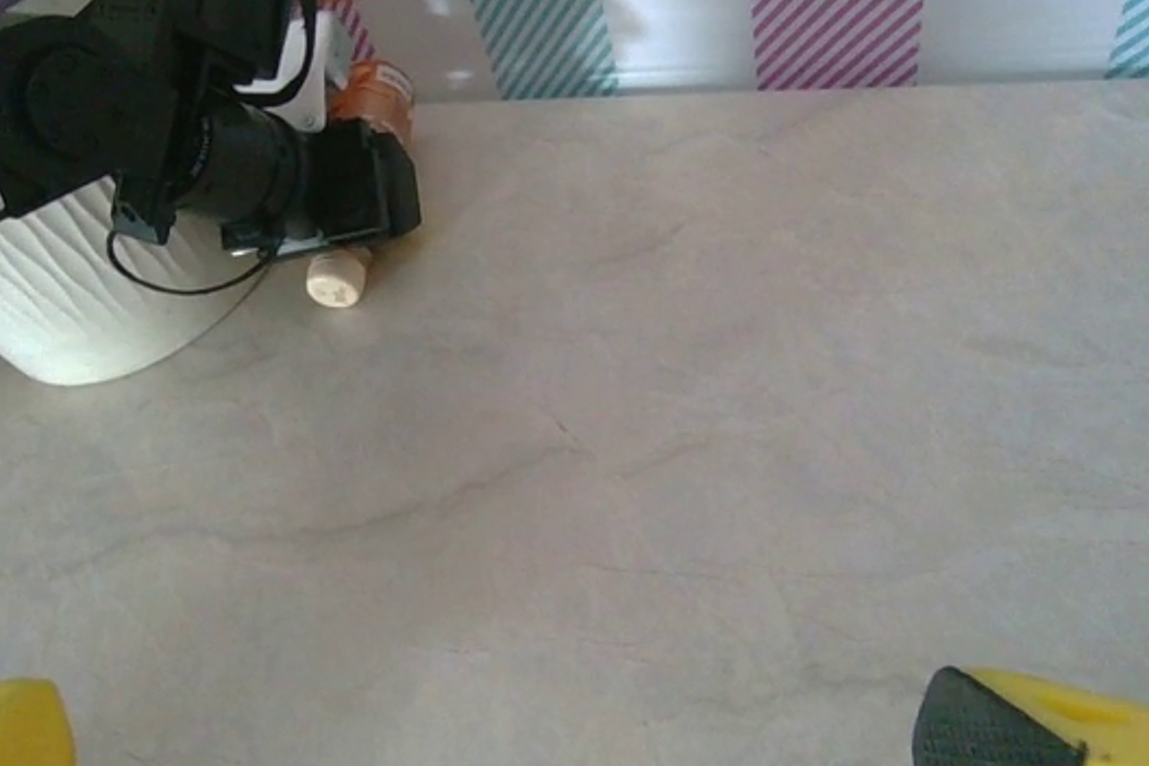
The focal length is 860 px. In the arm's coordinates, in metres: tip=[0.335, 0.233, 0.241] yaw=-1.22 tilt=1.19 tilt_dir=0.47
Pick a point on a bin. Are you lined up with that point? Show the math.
Bin: at (55, 318)
Where the gripper would land if it went straight down: below the picture
Gap right in the picture ~ -0.292 m
Gap up in the picture ~ 0.304 m
Picture right, in the arm's axes = (cos(yaw), sin(yaw)) = (cos(-1.22), sin(-1.22)) = (0.344, -0.939)
Picture up, in the arm's axes = (-sin(yaw), cos(yaw)) = (0.939, 0.344)
Move = gap right * picture right + gap up * picture up = -0.292 * (0.344, -0.939) + 0.304 * (0.939, 0.344) = (0.185, 0.379) m
Target = tip + move = (0.335, 0.233) + (0.185, 0.379) = (0.520, 0.612) m
Length of the move = sqrt(0.185**2 + 0.379**2) = 0.422 m
Lined up (within 0.02 m)? 0.422 >= 0.02, so no
